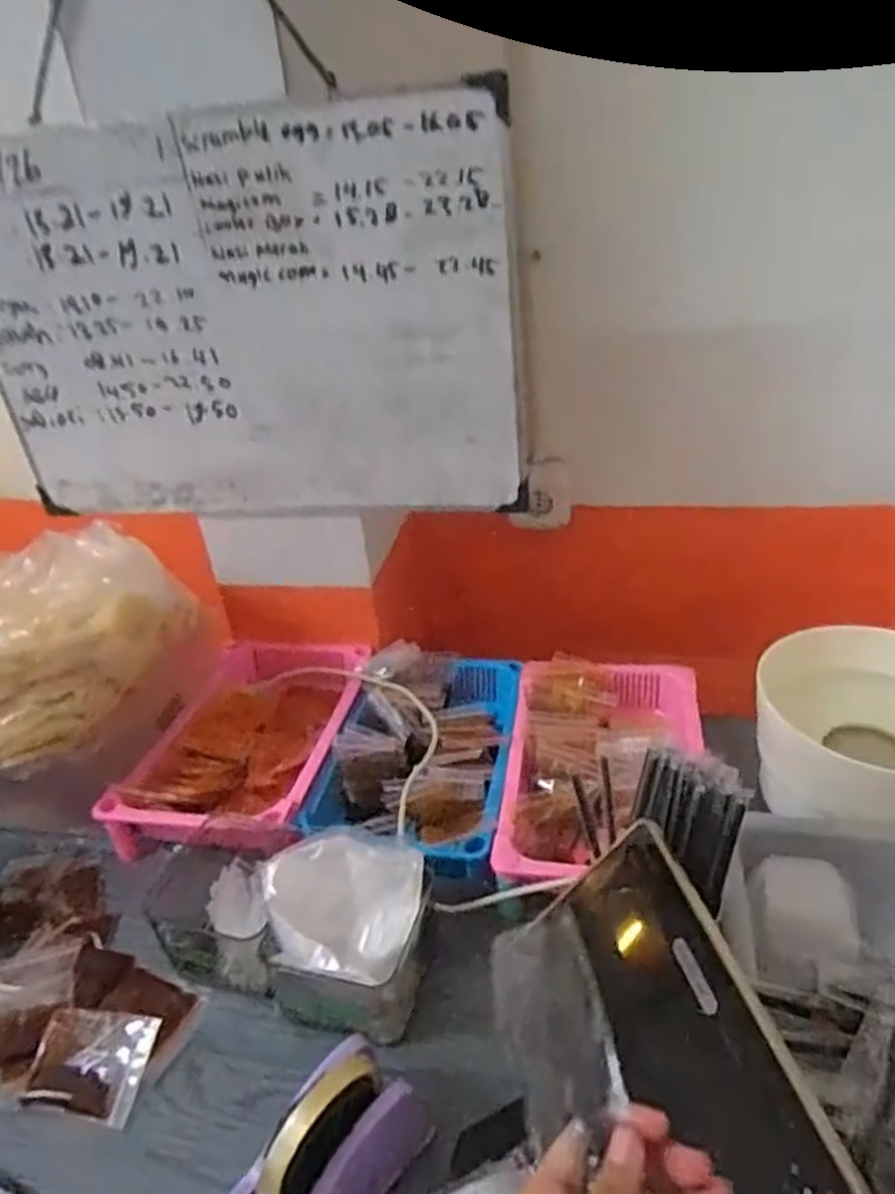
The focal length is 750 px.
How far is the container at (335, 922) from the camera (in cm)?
60.7
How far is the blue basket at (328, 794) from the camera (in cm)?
80.2
